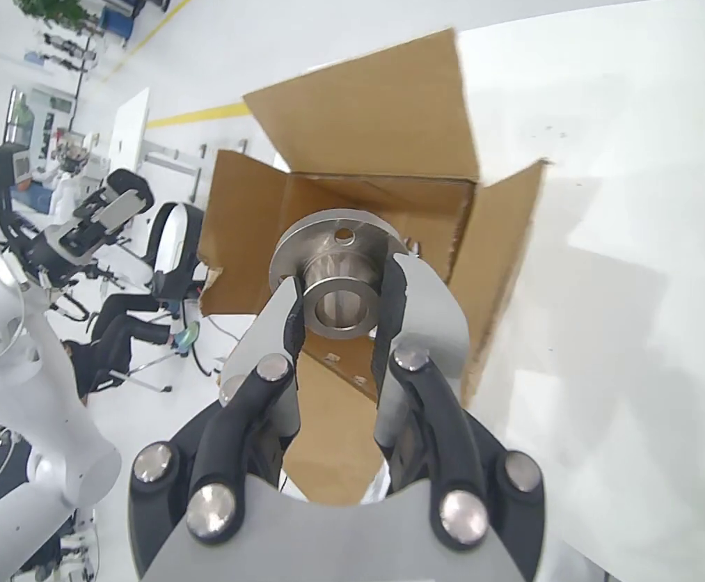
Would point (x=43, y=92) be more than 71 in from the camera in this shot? yep
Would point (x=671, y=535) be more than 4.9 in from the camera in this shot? yep
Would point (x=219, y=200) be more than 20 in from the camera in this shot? nope
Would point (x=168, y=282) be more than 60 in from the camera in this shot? yep
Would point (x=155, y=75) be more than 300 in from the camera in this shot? nope
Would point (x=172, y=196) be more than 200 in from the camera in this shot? nope
